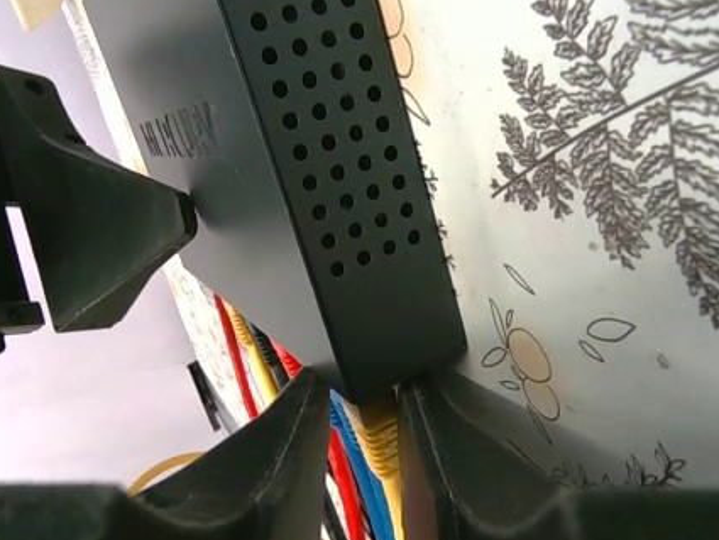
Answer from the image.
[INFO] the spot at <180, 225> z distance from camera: 0.184 meters.
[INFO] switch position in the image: <286, 129>
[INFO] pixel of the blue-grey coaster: Not found.
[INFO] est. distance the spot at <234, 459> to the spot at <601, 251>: 0.055 meters.
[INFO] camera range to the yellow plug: 0.132 meters.
